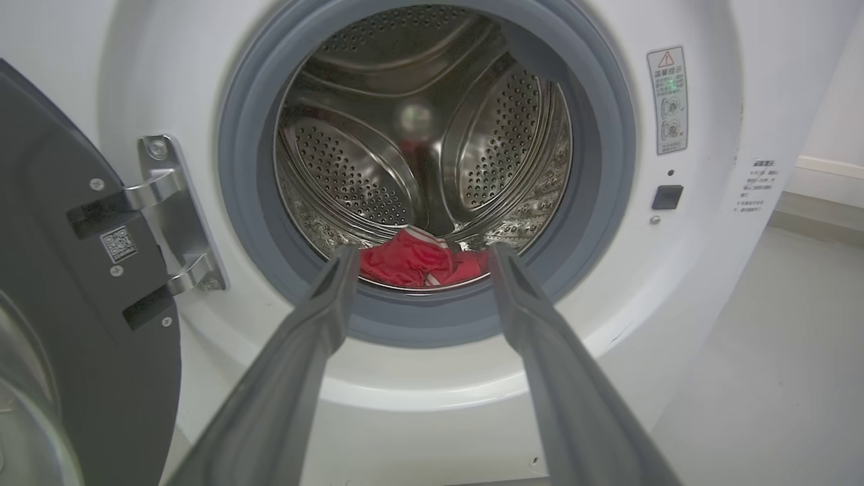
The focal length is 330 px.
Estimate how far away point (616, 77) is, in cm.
23.7
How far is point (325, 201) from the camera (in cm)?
66.5
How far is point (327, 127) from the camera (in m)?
0.62
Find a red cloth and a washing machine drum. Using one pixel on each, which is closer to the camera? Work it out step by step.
Red cloth: pixel (412, 262), depth ≈ 49.7 cm
Washing machine drum: pixel (430, 129), depth ≈ 62.2 cm
Compare the depths: 49.7 < 62.2
Closer: red cloth
